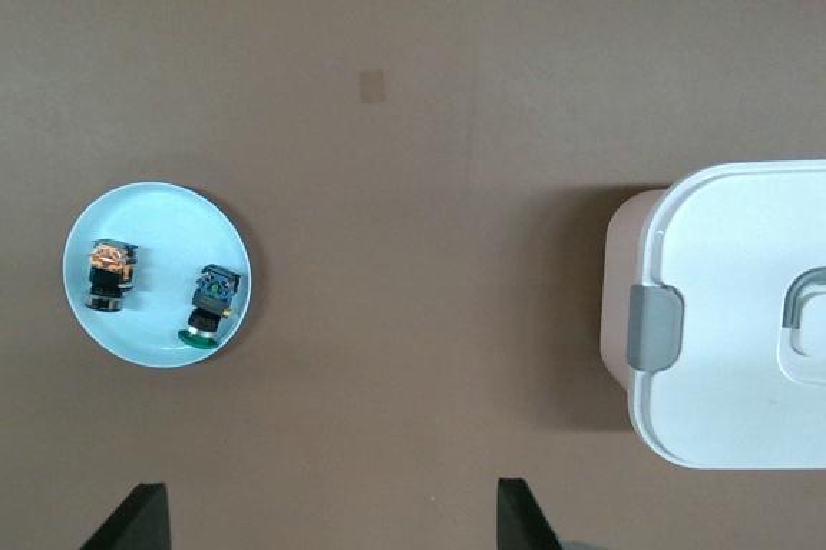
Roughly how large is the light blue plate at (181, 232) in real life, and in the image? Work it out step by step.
Real span ≈ 18.3 cm
Edge pixels: (63, 275), (250, 275)
Apparent span = 250 − 63 = 187 px
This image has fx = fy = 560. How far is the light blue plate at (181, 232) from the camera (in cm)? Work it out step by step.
Distance = focal length × real span ÷ apparent span = 560 × 18.3 ÷ 187 = 54.8 cm
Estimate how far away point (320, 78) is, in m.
0.520
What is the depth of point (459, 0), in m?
0.507
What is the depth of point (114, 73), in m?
0.521
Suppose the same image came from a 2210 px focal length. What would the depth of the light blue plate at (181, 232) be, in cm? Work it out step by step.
Distance = focal length × real span ÷ apparent span = 2210 × 18.3 ÷ 187 = 216.3 cm
